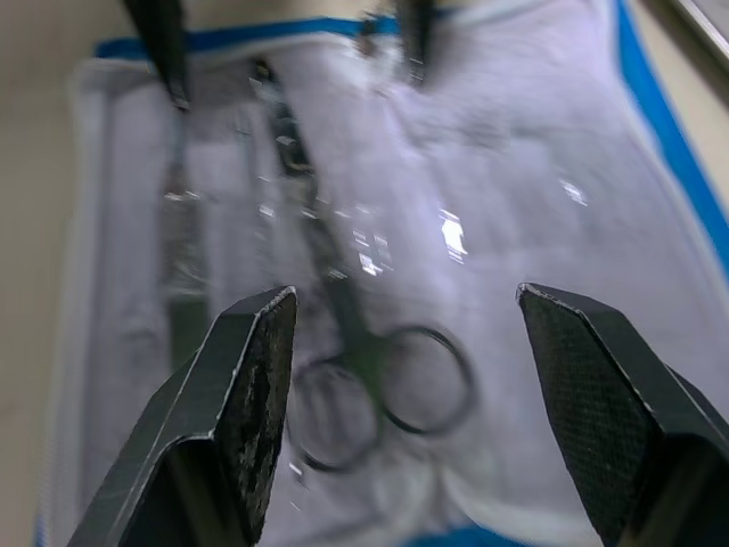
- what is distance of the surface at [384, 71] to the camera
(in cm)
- Estimated at 15.4cm.
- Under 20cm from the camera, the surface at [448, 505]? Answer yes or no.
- Yes.
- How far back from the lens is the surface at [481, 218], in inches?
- The surface at [481, 218] sits about 5.2in away.
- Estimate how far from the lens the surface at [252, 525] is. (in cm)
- Approximately 6.6cm.
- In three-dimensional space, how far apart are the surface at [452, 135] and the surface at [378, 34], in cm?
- Best guess: 5.0cm.
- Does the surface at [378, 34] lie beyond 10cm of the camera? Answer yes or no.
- Yes.
